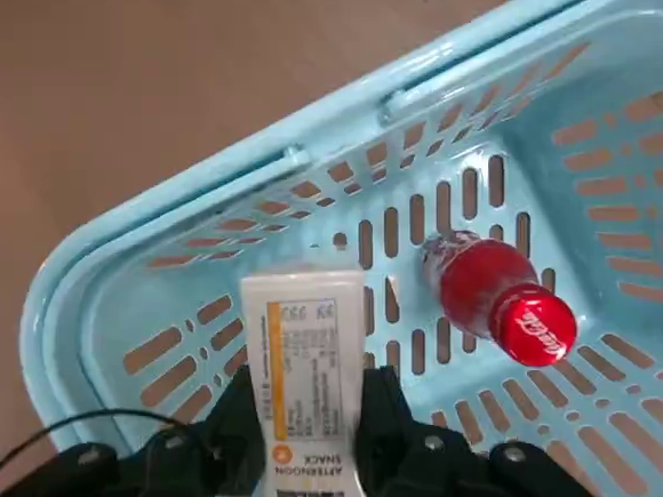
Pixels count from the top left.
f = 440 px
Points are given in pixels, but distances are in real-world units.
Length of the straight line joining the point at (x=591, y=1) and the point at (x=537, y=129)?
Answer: about 16.1cm
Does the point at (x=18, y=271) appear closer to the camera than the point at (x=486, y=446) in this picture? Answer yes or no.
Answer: no
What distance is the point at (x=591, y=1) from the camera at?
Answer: about 14.9cm
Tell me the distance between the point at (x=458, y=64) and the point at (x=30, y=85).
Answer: about 35.3cm
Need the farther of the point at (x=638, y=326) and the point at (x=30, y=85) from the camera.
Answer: the point at (x=30, y=85)
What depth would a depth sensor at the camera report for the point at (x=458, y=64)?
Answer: about 15.4cm
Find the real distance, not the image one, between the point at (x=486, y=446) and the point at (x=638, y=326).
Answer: about 13.4cm
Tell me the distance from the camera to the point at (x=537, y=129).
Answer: about 30.1cm
